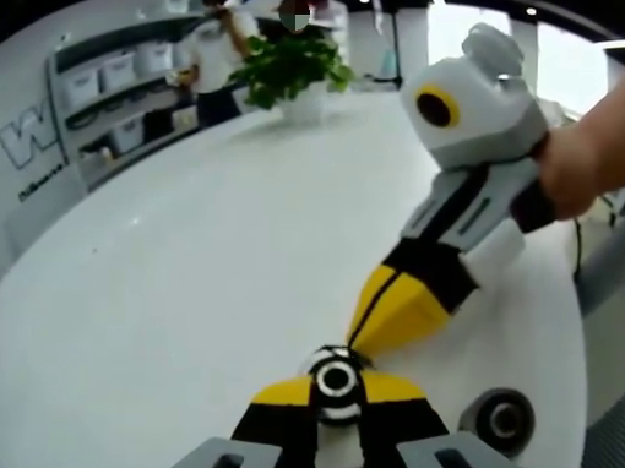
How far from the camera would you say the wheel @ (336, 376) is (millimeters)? It's roughly 115 mm from the lens.
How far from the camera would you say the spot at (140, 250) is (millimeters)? It's roughly 285 mm from the lens.
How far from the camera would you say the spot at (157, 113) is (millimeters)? It's roughly 1742 mm from the lens.
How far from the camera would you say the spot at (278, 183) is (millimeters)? It's roughly 376 mm from the lens.
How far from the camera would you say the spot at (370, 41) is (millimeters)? It's roughly 3803 mm from the lens.
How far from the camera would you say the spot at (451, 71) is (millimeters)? It's roughly 100 mm from the lens.
